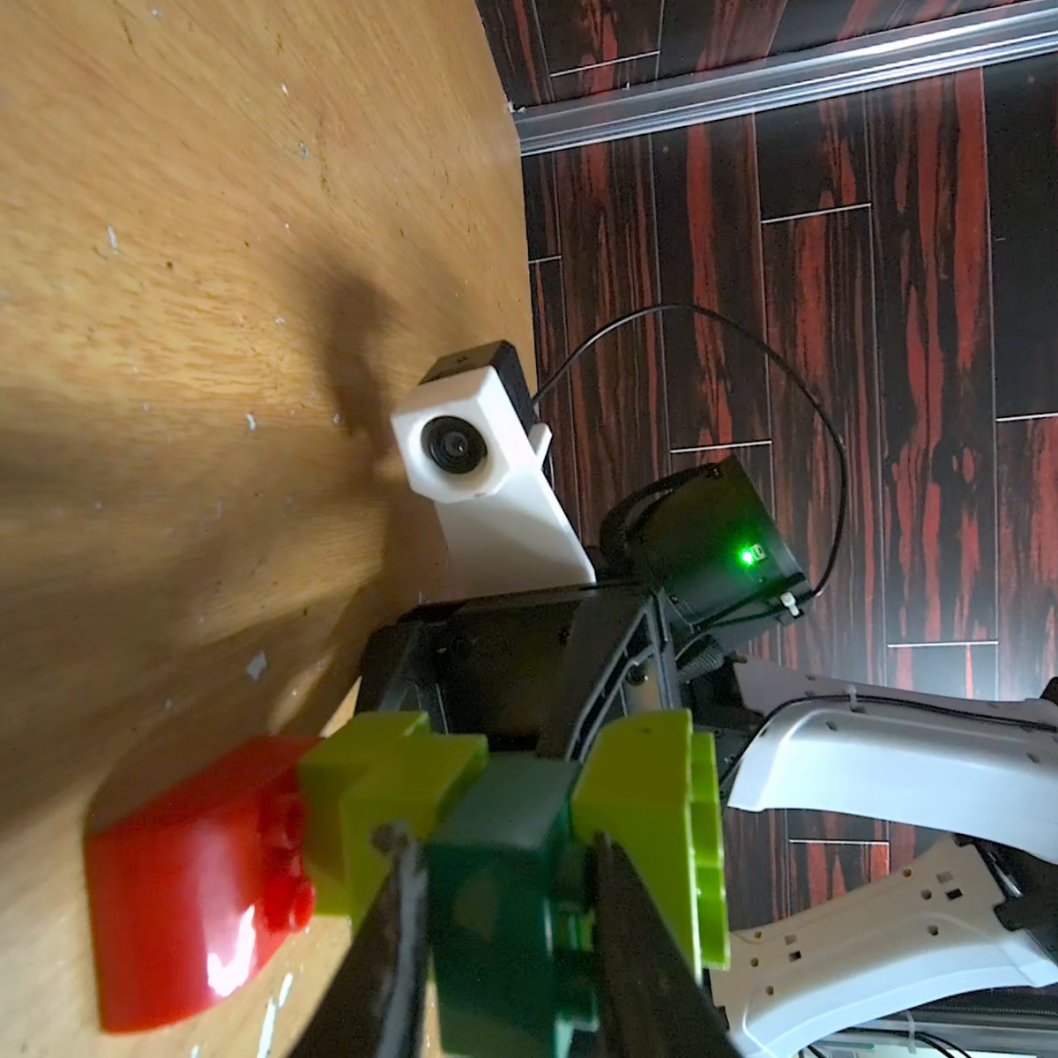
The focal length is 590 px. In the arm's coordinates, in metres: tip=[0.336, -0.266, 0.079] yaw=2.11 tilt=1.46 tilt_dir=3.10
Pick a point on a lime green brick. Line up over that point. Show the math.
Lime green brick: at (670, 843)
Going straight down, the gripper lands at: (201, 874)
Error right in the image: about 0.009 m
Error up in the image: about 0.004 m
Image right, in the arm's axes = (cos(yaw), sin(yaw)) = (cos(2.11), sin(2.11)) = (-0.513, 0.858)
Image up, in the arm's axes = (-sin(yaw), cos(yaw)) = (-0.858, -0.513)
Move = error right * image right + error up * image up = 0.009 * (-0.513, 0.858) + 0.004 * (-0.858, -0.513) = (-0.008, 0.006) m
Target = tip + move = (0.336, -0.266) + (-0.008, 0.006) = (0.328, -0.260) m
Distance to move = sqrt((-0.008)^2 + 0.006^2) = 0.010 m
Lined up before the move (within 0.02 m)? 0.010 < 0.02, so yes
